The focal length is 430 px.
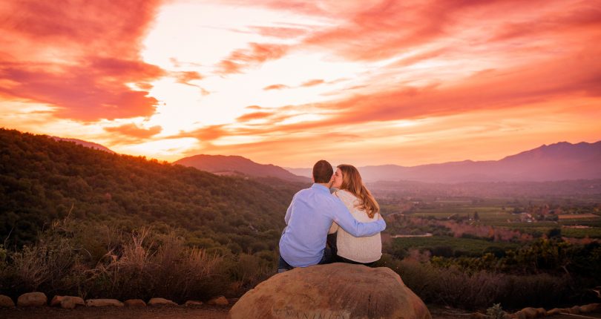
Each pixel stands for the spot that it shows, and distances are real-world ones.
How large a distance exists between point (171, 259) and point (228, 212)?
19492 millimetres

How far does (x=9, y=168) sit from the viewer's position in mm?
19719

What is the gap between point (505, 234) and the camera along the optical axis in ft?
199

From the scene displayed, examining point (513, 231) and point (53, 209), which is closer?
point (53, 209)

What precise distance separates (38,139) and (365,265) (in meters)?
27.5

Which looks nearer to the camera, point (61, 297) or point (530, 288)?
point (61, 297)

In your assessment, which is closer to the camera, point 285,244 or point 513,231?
point 285,244

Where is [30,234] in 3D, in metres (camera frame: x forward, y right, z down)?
(13.17, -8.38, 2.31)

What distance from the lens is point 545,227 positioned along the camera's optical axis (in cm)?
6600

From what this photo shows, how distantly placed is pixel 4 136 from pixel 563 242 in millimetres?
28391

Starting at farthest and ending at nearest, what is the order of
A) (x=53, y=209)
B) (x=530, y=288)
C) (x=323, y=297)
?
(x=53, y=209)
(x=530, y=288)
(x=323, y=297)

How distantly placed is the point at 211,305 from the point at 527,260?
13.9m

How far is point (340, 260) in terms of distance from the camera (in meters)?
5.55

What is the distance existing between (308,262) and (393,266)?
6023 mm

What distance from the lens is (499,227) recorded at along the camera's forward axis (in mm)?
70688

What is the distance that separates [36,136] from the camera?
1080 inches

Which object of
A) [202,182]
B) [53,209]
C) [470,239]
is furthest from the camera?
[470,239]

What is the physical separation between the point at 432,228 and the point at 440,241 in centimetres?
1511

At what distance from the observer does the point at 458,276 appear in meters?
11.1

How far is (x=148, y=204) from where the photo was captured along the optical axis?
72.9 ft

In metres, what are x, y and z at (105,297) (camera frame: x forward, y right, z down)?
(7.21, -3.30, 2.35)

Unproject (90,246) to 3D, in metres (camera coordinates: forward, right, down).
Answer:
(8.99, -4.43, 1.84)

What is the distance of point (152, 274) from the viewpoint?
772 centimetres
